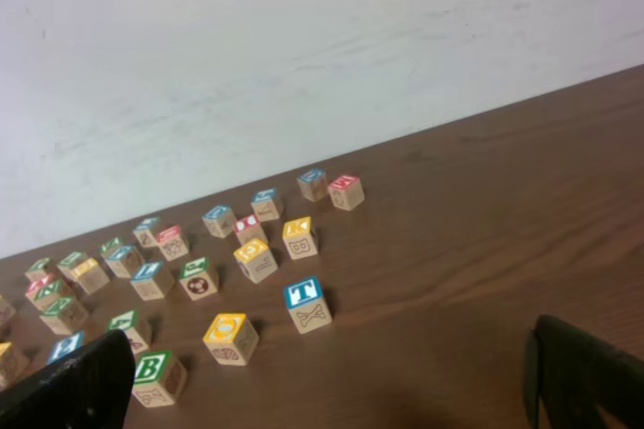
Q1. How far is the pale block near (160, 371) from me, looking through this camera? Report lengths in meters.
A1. 0.302 m or so.

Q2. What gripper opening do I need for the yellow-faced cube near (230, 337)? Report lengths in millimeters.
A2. Probably around 45 mm.

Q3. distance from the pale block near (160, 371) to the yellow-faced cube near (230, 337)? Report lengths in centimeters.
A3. Close to 5.9 cm.

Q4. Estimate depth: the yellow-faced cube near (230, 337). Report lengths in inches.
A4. 12.2 in from the camera.

